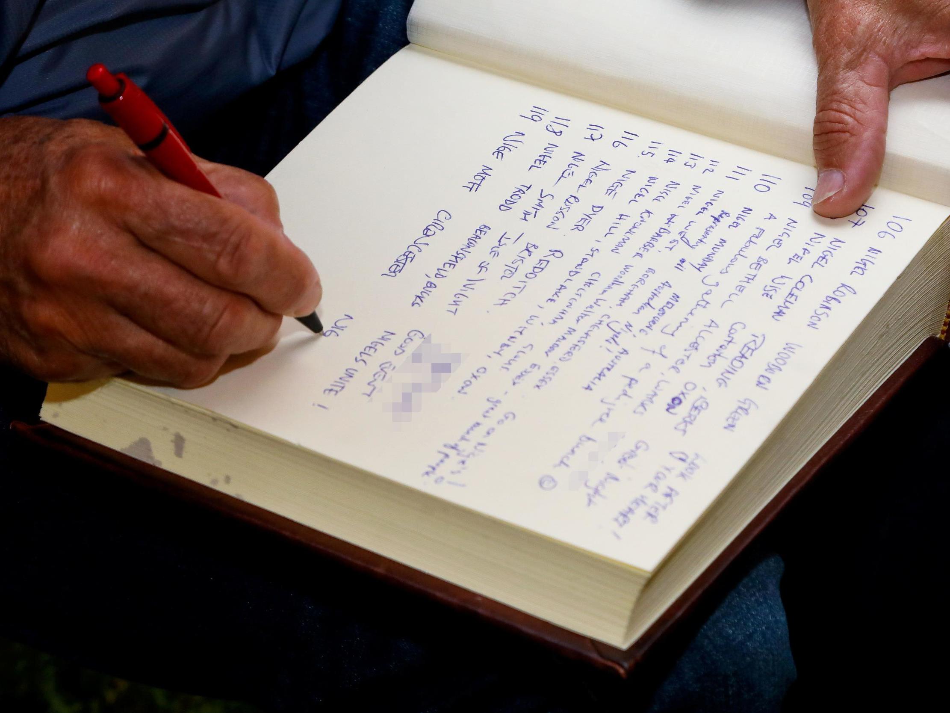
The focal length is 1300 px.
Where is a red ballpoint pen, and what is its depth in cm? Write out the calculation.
Location: (156, 139)
Edge pixels: (93, 65), (321, 331)
Span in the image = sqrt((321 - 93)**2 + (331 - 65)**2) = 350 px
True span ~ 12.5 cm
Depth = focal length * true span / span in the image = 1300 * 12.5 / 350 = 46.4 cm
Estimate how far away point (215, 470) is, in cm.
50.2
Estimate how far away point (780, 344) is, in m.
0.496
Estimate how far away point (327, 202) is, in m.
0.569
